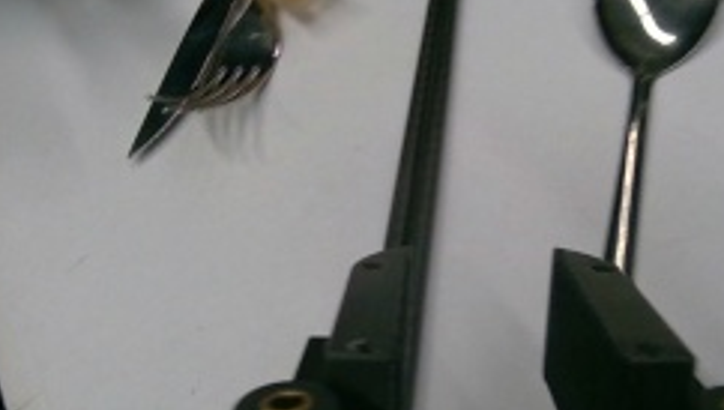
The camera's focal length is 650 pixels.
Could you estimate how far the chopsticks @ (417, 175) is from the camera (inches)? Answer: 7.0 in
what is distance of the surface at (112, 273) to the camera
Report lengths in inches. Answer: 7.6 in
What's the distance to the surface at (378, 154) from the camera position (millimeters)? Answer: 191 mm
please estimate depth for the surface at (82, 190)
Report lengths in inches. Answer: 8.6 in
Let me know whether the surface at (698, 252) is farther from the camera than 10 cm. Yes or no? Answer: yes
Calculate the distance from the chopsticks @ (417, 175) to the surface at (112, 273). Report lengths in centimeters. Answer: 9.2 cm
